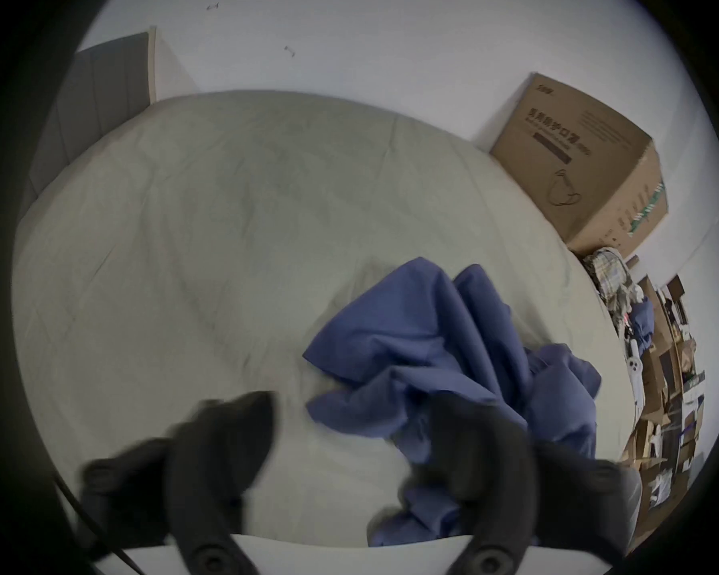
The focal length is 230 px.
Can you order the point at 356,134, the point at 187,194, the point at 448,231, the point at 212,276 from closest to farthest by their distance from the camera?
the point at 212,276 < the point at 187,194 < the point at 448,231 < the point at 356,134

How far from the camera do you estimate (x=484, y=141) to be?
80.6cm

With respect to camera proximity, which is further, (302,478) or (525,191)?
(525,191)

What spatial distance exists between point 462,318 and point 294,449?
14.5 cm

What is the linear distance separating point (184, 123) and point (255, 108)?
0.595ft

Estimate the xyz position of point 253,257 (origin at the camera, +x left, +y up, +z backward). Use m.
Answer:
(0.090, 0.026, -0.180)

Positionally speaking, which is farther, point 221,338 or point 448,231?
point 448,231

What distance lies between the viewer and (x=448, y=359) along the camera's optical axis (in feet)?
0.532

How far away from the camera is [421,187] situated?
33.4 centimetres

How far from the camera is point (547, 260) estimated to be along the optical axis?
36.4cm

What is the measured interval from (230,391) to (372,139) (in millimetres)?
488

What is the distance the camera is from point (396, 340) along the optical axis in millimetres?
160

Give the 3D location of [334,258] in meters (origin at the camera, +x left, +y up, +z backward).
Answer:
(0.022, 0.026, -0.203)

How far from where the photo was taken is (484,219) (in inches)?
13.72

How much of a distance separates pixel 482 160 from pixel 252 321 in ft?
2.792

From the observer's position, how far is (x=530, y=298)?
0.875 feet

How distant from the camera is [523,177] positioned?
66.6 centimetres

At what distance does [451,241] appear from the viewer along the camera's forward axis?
27.3 cm

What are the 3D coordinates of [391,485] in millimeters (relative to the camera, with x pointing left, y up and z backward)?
(-22, -130, -112)

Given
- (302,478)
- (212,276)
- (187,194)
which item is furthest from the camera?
(187,194)

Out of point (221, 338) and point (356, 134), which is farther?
point (356, 134)

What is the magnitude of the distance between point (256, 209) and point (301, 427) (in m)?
0.204

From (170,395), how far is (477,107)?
1183mm
